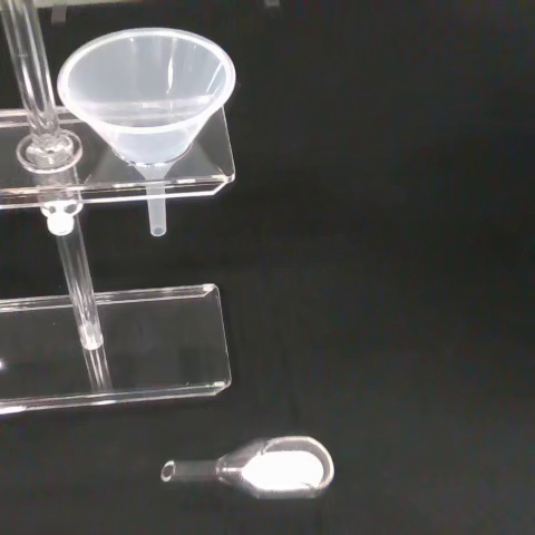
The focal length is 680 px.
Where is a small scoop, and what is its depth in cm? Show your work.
Pixel: (251, 469)
Edge pixels: (162, 467), (333, 467)
Span in the image = 333 - 162 = 171 px
True span: about 10.9 cm
Distance = focal length * true span / span in the image = 680 * 10.9 / 171 = 43.3 cm
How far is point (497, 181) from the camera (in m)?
0.623
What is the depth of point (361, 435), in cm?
45.3
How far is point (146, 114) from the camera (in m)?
0.376
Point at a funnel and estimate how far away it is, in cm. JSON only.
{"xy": [147, 96], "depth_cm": 37.6}
